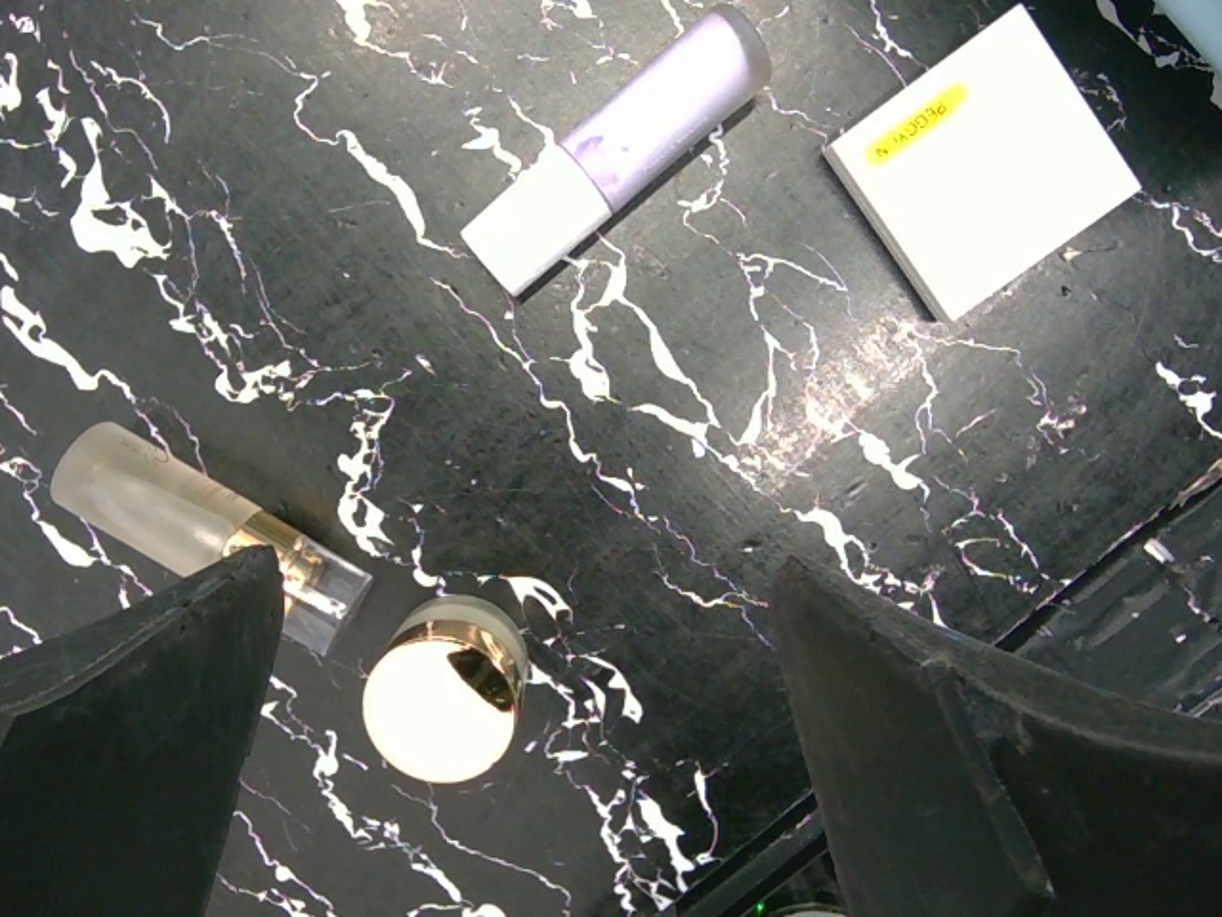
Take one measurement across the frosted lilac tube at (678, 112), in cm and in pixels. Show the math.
Actual size ≈ 2.9 cm
Edges: (644, 71), (700, 138)
Apparent size = sqrt((700 - 644)^2 + (138 - 71)^2) = 87 px
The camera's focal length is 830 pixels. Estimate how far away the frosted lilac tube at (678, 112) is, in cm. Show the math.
Depth = focal length * actual size / apparent size = 830 * 2.9 / 87 = 27.7 cm
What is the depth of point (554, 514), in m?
0.323
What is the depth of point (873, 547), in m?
0.317
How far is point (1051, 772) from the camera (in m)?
0.069
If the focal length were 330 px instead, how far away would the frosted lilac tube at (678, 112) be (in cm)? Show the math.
Depth = focal length * actual size / apparent size = 330 * 2.9 / 87 = 11.0 cm
